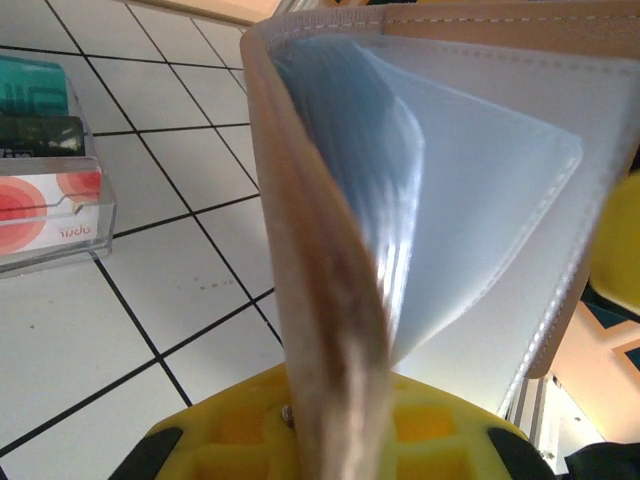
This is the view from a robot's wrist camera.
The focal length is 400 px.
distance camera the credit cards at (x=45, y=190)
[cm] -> 24.2
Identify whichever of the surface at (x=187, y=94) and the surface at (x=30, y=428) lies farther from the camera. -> surface at (x=187, y=94)
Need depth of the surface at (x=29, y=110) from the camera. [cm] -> 25.7
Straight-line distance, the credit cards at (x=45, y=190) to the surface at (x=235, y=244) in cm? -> 16.9
